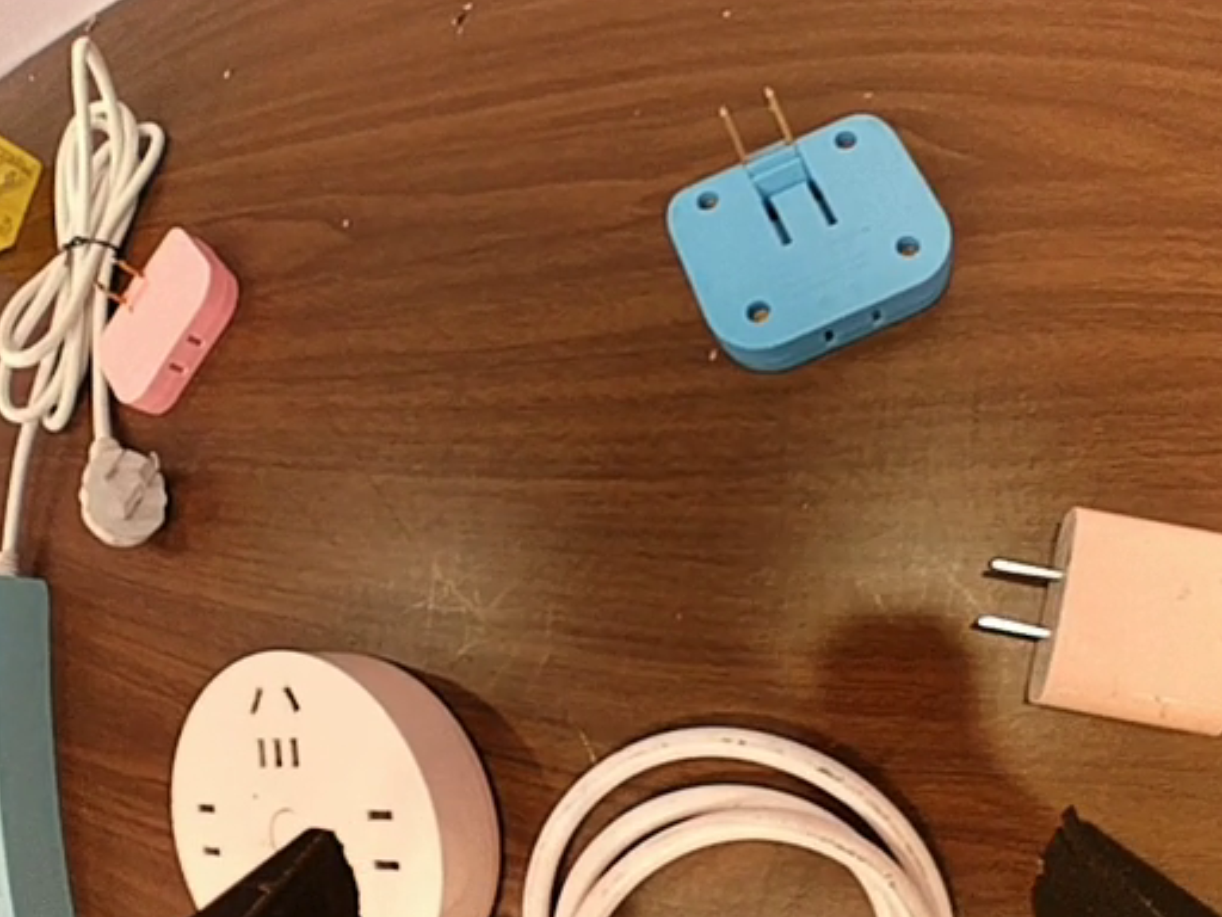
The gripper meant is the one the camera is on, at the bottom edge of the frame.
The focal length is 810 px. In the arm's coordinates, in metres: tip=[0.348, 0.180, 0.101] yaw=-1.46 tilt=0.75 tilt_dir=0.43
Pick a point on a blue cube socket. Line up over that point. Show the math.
Blue cube socket: at (812, 244)
Where the gripper would land: (802, 803)
Error right in the picture ≈ 0.011 m
Error up in the picture ≈ 0.131 m
Picture right, in the arm's axes = (cos(yaw), sin(yaw)) = (cos(-1.46), sin(-1.46)) = (0.111, -0.994)
Picture up, in the arm's axes = (-sin(yaw), cos(yaw)) = (0.994, 0.111)
Move = error right × picture right + error up × picture up = 0.011 × (0.111, -0.994) + 0.131 × (0.994, 0.111) = (0.131, 0.004) m
New position = tip + move = (0.348, 0.180) + (0.131, 0.004) = (0.479, 0.184) m
Distance to move = √(0.131² + 0.004²) = 0.131 m
Lined up before moving (within 0.02 m)? 0.131 ≥ 0.02, so no
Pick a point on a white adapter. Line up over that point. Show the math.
White adapter: at (299, 741)
Where the gripper would land: (802, 803)
Error right in the picture ≈ -0.125 m
Error up in the picture ≈ 0.010 m
Picture right, in the arm's axes = (cos(yaw), sin(yaw)) = (cos(-1.46), sin(-1.46)) = (0.111, -0.994)
Picture up, in the arm's axes = (-sin(yaw), cos(yaw)) = (0.994, 0.111)
Move = error right × picture right + error up × picture up = -0.125 × (0.111, -0.994) + 0.010 × (0.994, 0.111) = (-0.004, 0.125) m
New position = tip + move = (0.348, 0.180) + (-0.004, 0.125) = (0.344, 0.305) m
Distance to move = √((-0.004)² + 0.125²) = 0.125 m
Lined up before moving (within 0.02 m)? 0.125 ≥ 0.02, so no
